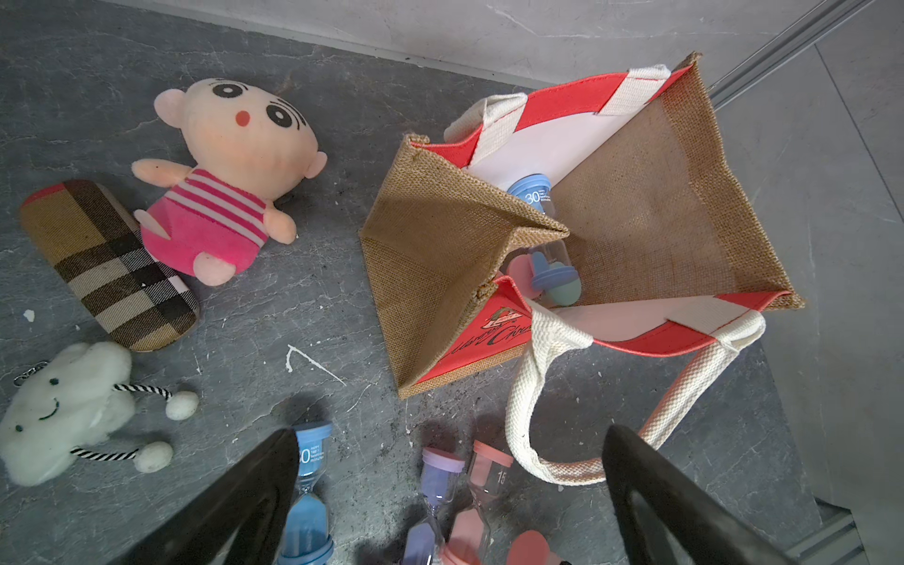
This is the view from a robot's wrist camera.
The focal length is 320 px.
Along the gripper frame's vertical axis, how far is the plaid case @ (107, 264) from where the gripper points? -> Down by 2.6 centimeters
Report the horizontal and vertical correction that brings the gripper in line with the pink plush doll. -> Left by 19.6 centimeters / up by 2.7 centimeters
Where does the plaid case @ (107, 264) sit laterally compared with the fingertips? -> Left by 28.7 centimeters
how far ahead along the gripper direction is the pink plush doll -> 22.2 centimeters
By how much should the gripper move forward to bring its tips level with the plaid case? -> 17.5 centimeters
